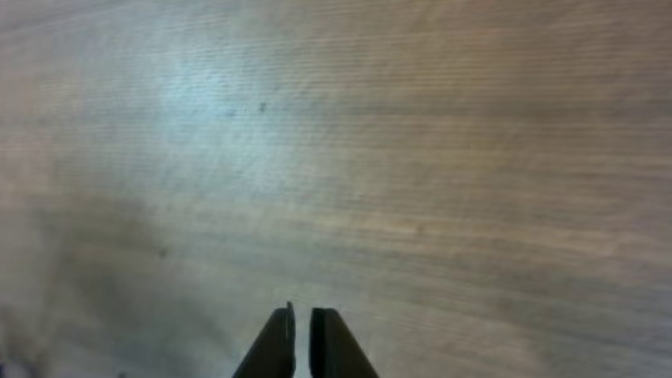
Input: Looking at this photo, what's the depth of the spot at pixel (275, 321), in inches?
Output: 3.3 in
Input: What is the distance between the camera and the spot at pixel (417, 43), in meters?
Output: 0.151 m
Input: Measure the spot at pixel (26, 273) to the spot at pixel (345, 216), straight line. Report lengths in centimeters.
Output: 21.7 cm
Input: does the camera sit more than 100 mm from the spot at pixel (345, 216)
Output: yes
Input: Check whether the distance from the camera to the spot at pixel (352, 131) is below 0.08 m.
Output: no
